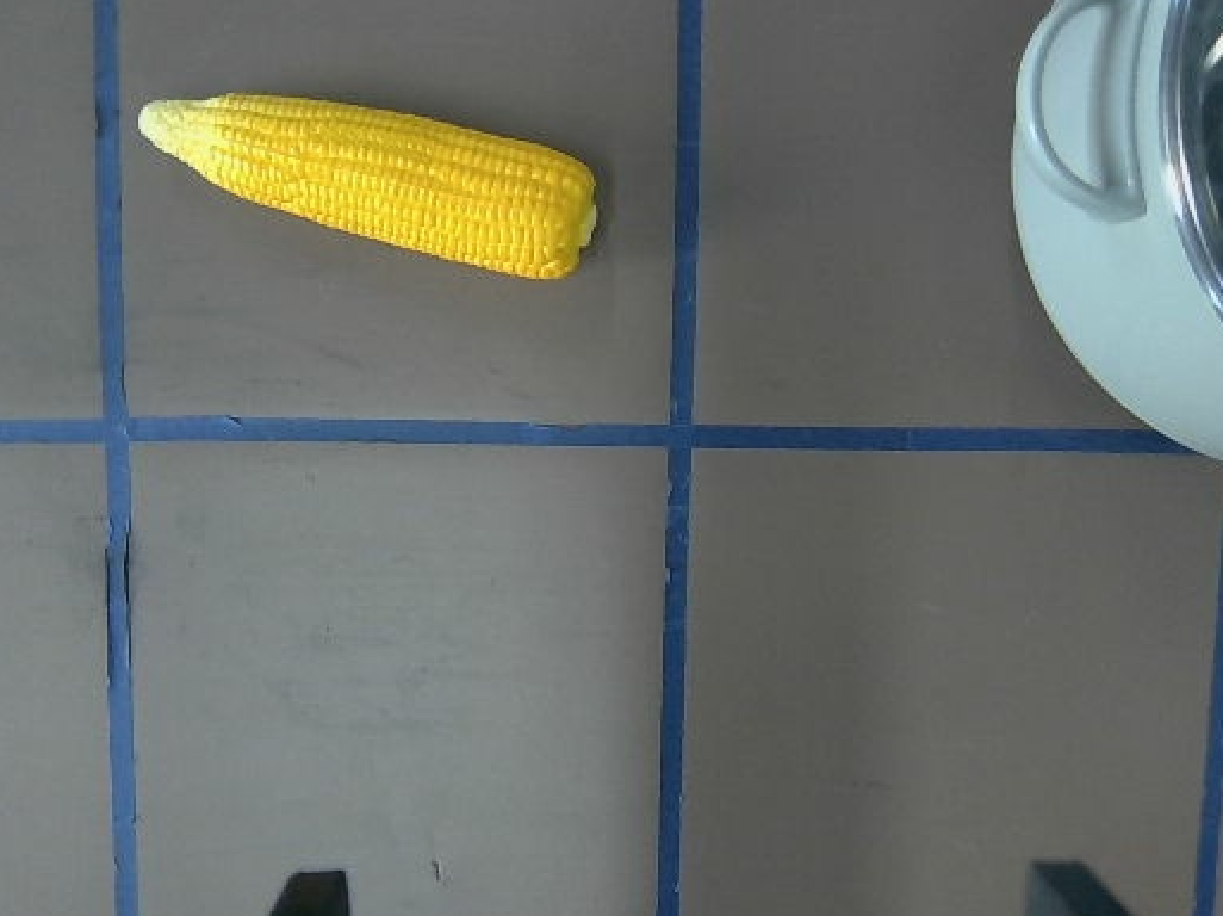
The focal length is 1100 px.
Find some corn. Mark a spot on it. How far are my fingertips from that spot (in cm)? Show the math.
Where the fingertips would meet: pixel (678, 891), depth: about 16.0 cm
Corn: pixel (382, 177), depth: about 41.3 cm
Ahead = object depth - fingertip depth = 41.3 - 16.0 = 25.3 cm
Right of the fingertips: about -9.2 cm
Down from the fingertips: about -17.5 cm
Distance = sqrt(ahead^2 + right^2 + down^2) = sqrt(25.3^2 + (-9.2)^2 + (-17.5)^2) = 32.1 cm
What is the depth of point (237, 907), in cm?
49.0
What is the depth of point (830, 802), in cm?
48.5
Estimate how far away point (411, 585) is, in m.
0.474
